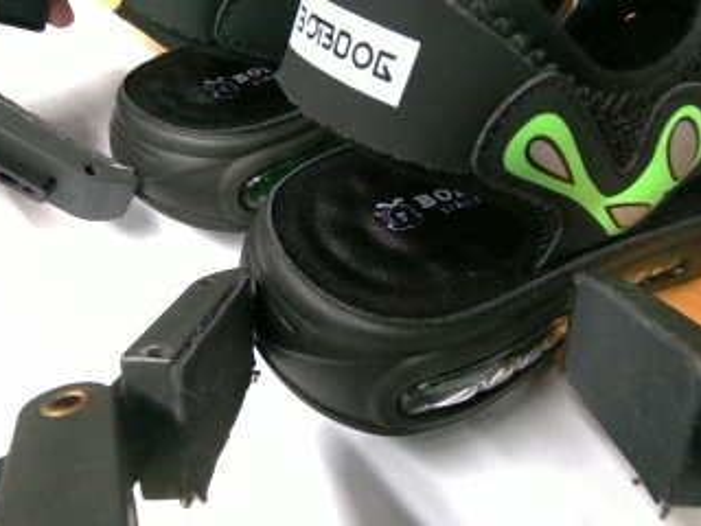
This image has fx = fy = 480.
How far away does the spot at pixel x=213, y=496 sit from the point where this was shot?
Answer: 12.0 cm
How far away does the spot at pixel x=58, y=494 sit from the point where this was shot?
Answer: 4.8 cm
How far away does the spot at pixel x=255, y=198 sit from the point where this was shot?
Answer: 14.9 cm
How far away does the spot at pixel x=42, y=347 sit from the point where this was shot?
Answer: 15.2 cm
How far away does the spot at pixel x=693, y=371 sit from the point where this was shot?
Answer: 6.1 cm
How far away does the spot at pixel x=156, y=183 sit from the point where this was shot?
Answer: 14.8 cm
